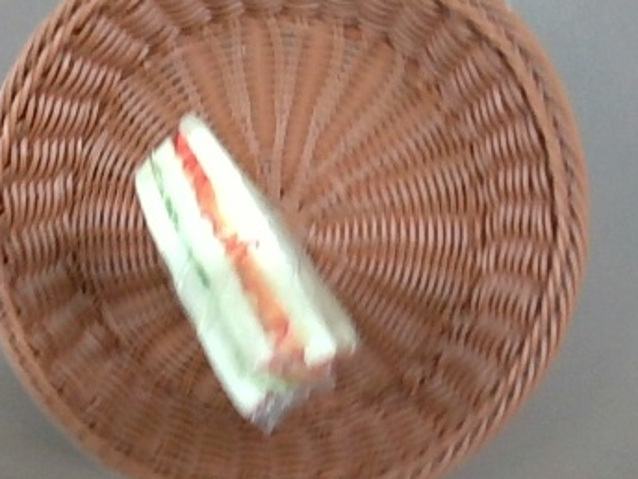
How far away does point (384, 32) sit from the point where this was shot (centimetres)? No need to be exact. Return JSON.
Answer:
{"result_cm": 37}
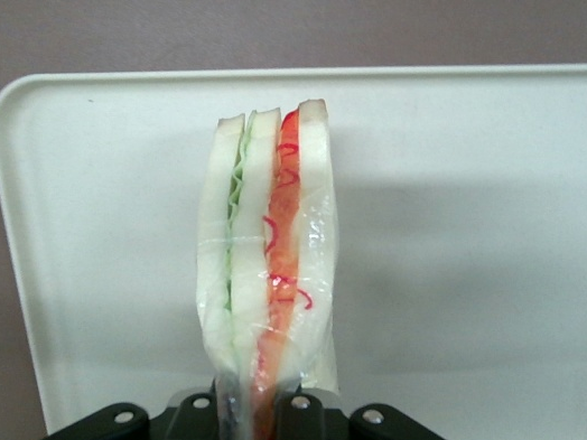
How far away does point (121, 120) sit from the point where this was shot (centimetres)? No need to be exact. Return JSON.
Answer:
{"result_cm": 24}
